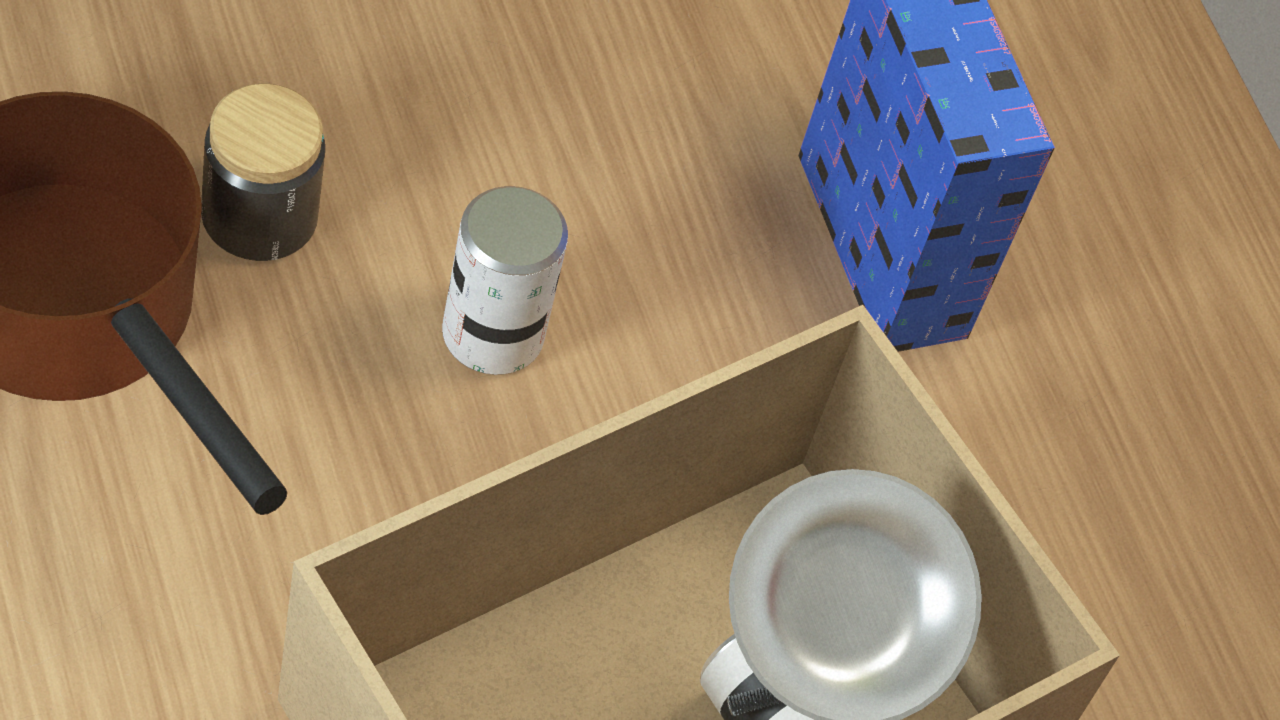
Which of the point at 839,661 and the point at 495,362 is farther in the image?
the point at 495,362

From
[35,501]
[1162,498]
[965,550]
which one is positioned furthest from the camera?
[1162,498]

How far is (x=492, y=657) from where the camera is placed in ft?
5.796

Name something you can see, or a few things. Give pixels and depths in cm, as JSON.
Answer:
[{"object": "jar", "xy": [262, 172], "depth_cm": 181.5}, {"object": "can", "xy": [504, 279], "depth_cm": 178.3}]

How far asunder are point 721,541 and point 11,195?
50.7cm

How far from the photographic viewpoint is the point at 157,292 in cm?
176.5

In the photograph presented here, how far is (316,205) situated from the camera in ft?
6.172

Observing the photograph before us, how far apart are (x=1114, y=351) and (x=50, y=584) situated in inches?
28.10

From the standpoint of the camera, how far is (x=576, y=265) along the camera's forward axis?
76.14 inches

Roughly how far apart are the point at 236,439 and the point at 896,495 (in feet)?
1.242

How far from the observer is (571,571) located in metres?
1.804

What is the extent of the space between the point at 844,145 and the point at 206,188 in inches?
16.29

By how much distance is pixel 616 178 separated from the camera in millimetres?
1977

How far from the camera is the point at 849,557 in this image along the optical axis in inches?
66.45

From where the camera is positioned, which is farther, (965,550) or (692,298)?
(692,298)

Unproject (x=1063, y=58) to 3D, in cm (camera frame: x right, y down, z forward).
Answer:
(30.1, -21.5, 209.6)

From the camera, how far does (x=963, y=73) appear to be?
5.882 feet

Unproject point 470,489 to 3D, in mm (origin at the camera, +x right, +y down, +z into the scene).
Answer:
(-94, 72, 1633)
